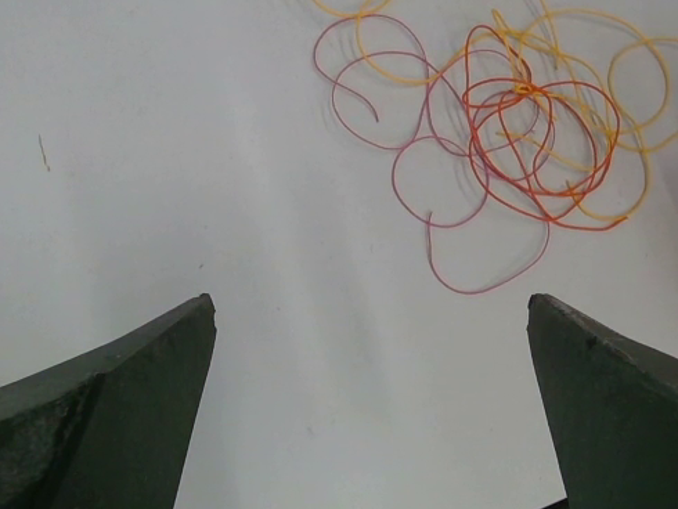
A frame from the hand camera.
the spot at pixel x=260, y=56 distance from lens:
38 centimeters
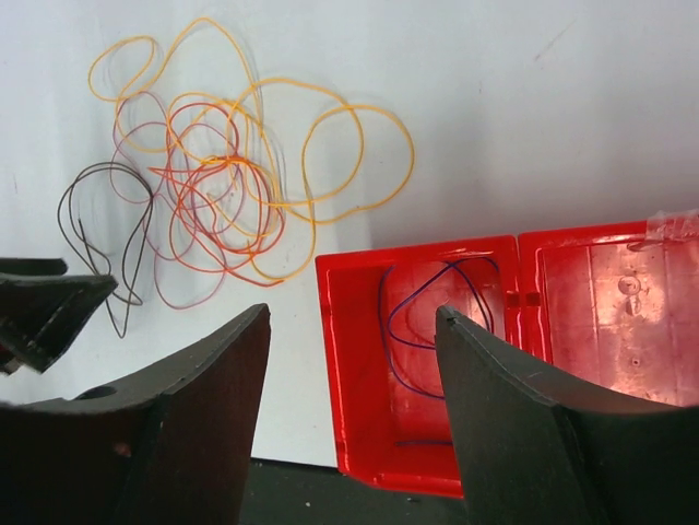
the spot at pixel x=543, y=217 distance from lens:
29 centimeters
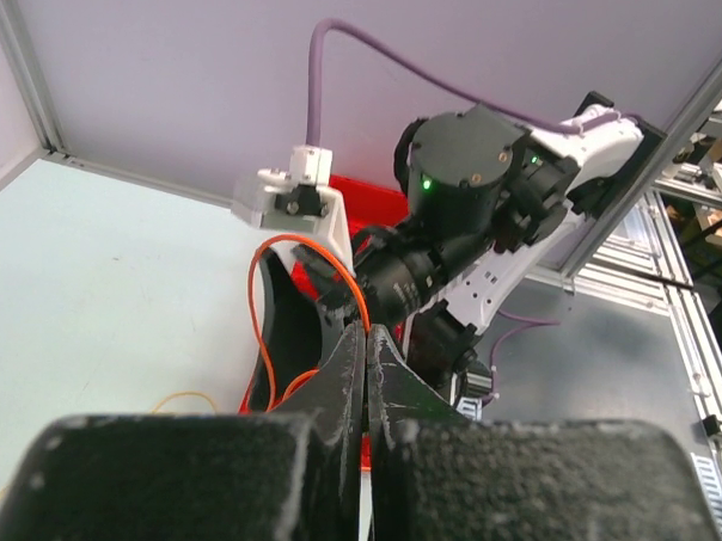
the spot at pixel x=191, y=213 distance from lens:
83 centimeters
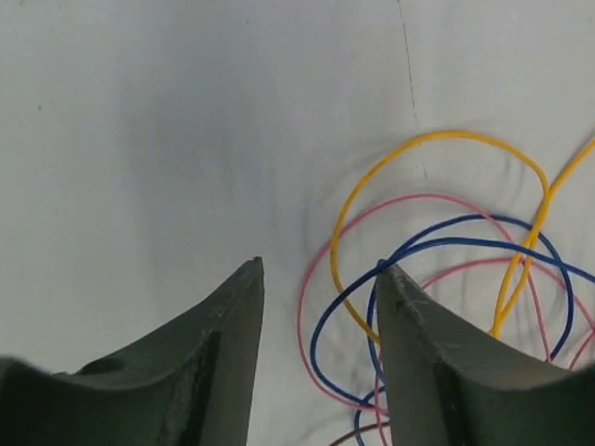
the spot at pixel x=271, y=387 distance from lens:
18 centimeters
